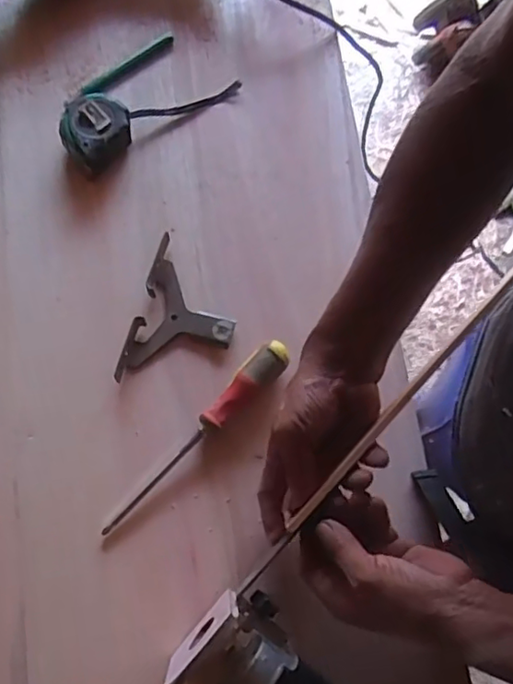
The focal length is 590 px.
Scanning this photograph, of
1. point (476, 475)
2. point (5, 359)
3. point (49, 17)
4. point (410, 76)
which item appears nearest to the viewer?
point (476, 475)

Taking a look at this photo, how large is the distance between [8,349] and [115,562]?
0.23 metres

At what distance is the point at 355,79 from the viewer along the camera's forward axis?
1.70 metres

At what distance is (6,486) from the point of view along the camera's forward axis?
498mm

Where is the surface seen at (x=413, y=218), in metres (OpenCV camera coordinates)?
(0.108, -0.080, 0.462)

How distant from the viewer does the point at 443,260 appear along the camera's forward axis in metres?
0.48

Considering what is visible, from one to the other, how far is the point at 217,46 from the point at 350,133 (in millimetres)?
179

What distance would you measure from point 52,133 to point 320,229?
300 millimetres

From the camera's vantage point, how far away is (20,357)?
22.11 inches

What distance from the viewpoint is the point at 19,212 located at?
616mm

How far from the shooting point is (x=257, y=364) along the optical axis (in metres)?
0.55

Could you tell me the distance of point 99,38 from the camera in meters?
0.71

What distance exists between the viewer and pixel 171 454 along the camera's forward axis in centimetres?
53.6

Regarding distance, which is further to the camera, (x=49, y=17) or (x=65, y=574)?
(x=49, y=17)

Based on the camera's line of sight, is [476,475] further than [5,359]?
No

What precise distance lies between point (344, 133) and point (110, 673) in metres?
0.59

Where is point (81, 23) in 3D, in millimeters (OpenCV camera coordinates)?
(-202, -341, 708)

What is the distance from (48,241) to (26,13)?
0.903ft

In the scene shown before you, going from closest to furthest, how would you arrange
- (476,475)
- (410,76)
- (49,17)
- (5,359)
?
(476,475) < (5,359) < (49,17) < (410,76)

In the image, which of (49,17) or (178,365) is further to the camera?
(49,17)

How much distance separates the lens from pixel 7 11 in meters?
0.69

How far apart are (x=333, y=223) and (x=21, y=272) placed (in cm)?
32.5

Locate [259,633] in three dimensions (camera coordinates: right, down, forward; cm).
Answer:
(0.0, 22.8, 42.5)
